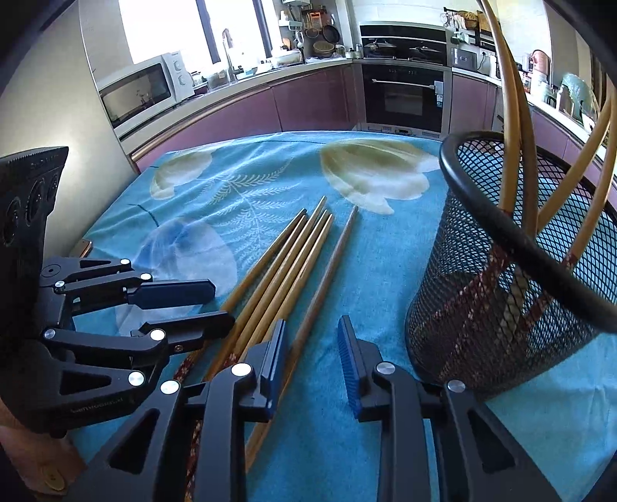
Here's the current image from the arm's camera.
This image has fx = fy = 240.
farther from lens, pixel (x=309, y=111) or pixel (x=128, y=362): Pixel (x=309, y=111)
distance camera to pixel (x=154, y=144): 0.500 m
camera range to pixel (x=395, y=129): 1.988 m
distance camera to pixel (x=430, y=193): 0.191 m
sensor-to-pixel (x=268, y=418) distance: 0.066 m
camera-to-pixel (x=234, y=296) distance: 0.153 m
